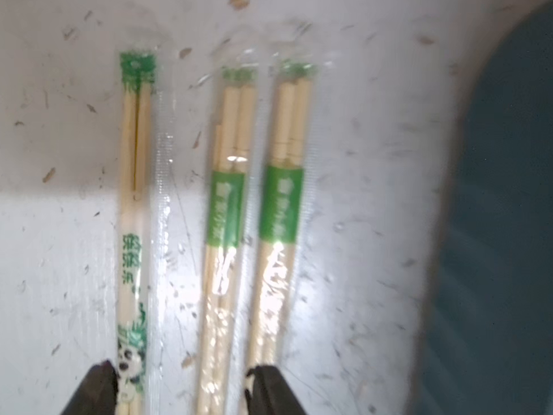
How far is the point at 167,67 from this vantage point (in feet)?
0.40

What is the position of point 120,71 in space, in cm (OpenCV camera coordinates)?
(-5.3, -4.4, 11.8)

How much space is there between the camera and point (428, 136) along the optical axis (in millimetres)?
153

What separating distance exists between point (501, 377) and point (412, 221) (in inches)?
2.09

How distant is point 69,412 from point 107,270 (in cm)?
7.4

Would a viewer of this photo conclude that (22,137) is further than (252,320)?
No

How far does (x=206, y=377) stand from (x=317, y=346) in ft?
0.16

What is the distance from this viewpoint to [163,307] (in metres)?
0.15

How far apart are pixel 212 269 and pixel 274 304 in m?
0.03

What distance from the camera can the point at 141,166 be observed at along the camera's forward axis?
0.428ft

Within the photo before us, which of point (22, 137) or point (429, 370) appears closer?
point (22, 137)

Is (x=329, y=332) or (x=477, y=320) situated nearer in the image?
(x=477, y=320)

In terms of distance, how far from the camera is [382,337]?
0.18 m

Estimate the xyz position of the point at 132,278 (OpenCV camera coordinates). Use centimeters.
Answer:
(-5.7, 2.6, 14.3)

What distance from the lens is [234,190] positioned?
14.1 cm

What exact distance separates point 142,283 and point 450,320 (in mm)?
113

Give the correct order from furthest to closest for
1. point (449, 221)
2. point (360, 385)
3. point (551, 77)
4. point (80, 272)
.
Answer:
point (360, 385) → point (449, 221) → point (80, 272) → point (551, 77)

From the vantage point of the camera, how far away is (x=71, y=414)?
7.1 centimetres

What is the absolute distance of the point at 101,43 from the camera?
114 mm

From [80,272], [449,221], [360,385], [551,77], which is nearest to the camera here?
[551,77]

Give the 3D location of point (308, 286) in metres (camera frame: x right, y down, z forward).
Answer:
(0.011, 0.029, 0.162)

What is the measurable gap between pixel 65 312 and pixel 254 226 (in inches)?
3.25

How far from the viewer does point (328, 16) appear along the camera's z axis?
0.13 m
